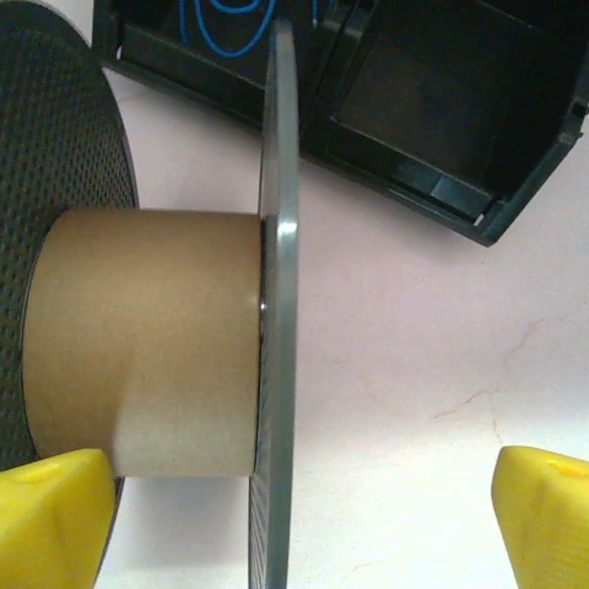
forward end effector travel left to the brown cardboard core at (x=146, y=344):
3.8 cm
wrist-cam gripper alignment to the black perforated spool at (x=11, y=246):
left by 7.0 cm, up by 3.2 cm
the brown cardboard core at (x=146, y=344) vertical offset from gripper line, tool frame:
up by 0.6 cm
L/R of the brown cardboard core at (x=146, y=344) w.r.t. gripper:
left
